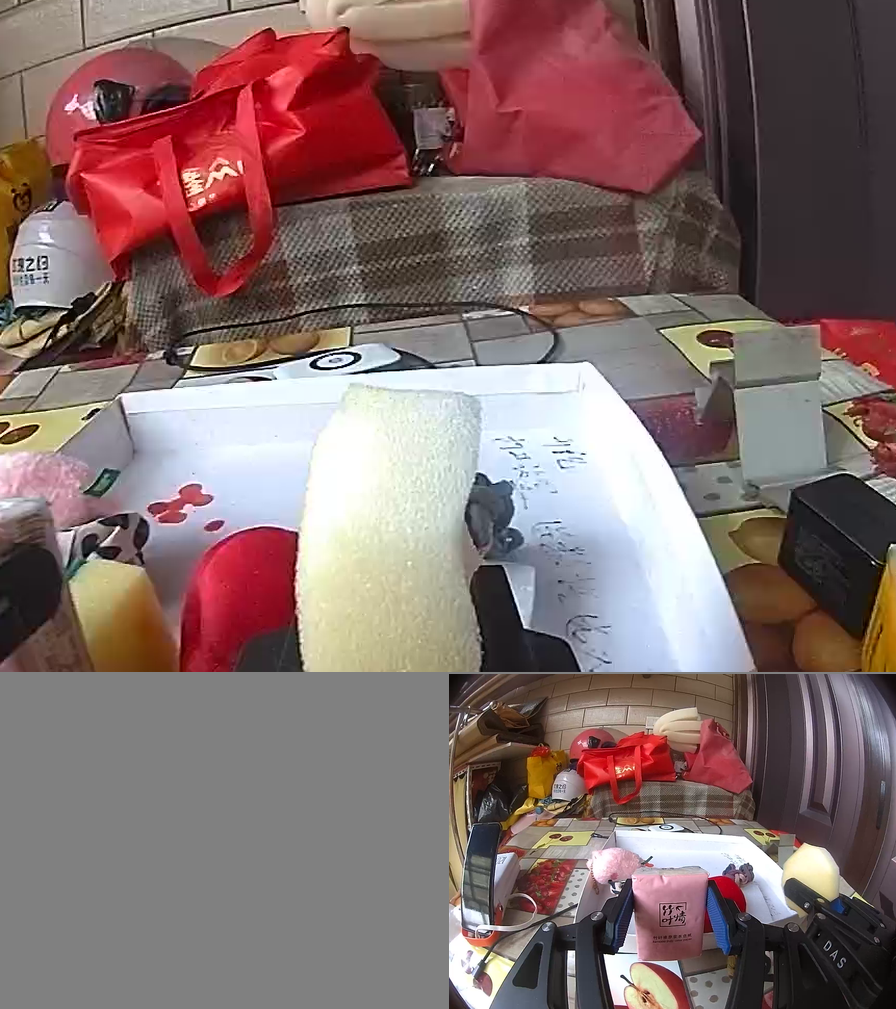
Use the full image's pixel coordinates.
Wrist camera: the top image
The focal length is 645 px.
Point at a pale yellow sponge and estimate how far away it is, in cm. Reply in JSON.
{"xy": [392, 565], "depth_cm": 8.6}
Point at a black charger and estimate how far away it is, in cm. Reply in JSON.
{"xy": [845, 549], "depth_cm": 19.8}
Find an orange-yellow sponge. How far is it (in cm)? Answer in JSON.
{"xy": [122, 632], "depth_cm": 17.1}
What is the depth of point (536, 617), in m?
0.233
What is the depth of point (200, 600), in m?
0.183
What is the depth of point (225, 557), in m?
0.187
